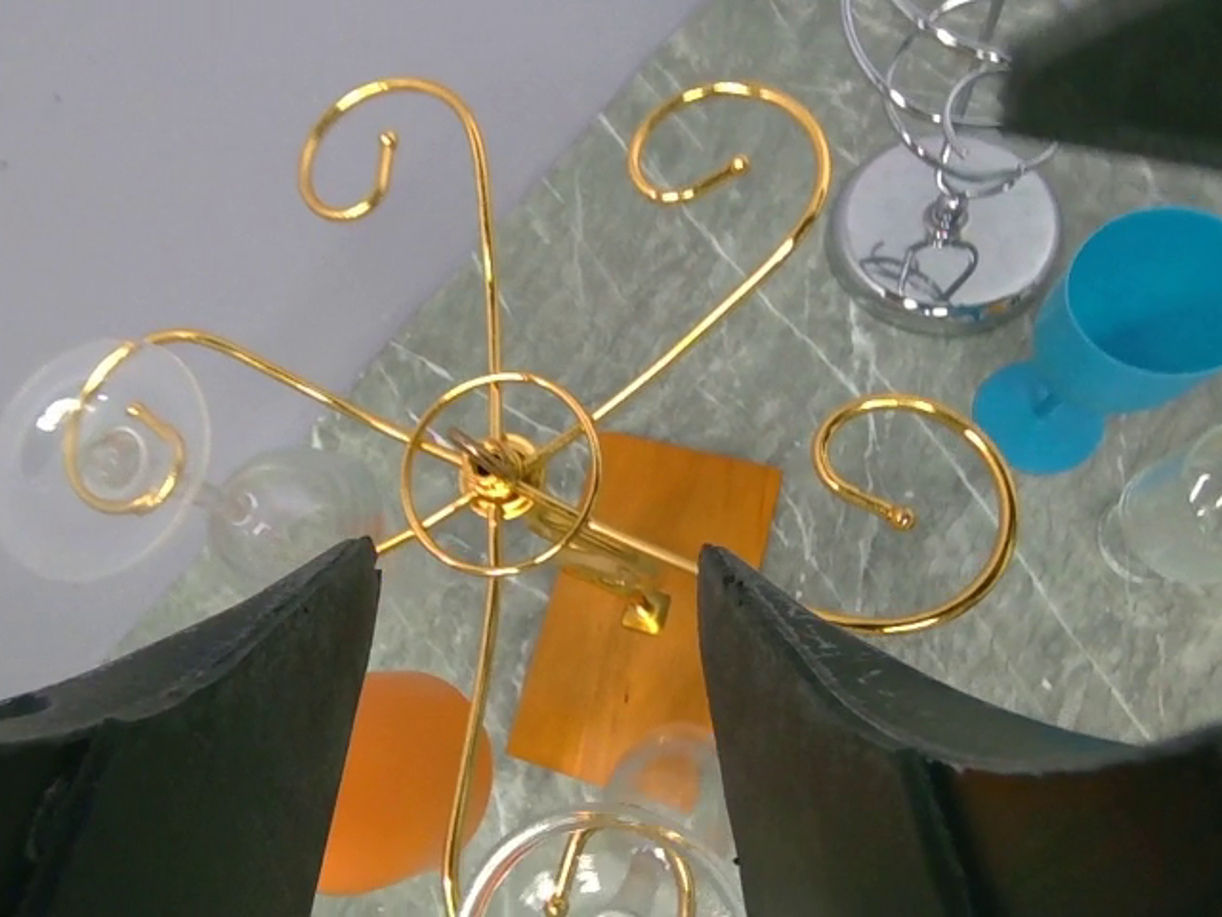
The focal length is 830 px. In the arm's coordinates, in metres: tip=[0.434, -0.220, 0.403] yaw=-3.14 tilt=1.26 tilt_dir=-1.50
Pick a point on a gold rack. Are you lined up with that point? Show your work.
Gold rack: at (499, 463)
Going straight down, the gripper lands at: (683, 712)
Error right in the picture ≈ -0.026 m
Error up in the picture ≈ 0.042 m
Picture right, in the arm's axes = (cos(yaw), sin(yaw)) = (cos(-3.14), sin(-3.14)) = (-1.000, -0.002)
Picture up, in the arm's axes = (-sin(yaw), cos(yaw)) = (0.002, -1.000)
Move = error right × picture right + error up × picture up = -0.026 × (-1.000, -0.002) + 0.042 × (0.002, -1.000) = (0.026, -0.042) m
Goal = tip + move = (0.434, -0.220) + (0.026, -0.042) = (0.460, -0.262) m
Length of the move = √(0.026² + (-0.042)²) = 0.049 m
Lined up (within 0.02 m)? 0.049 ≥ 0.02, so no
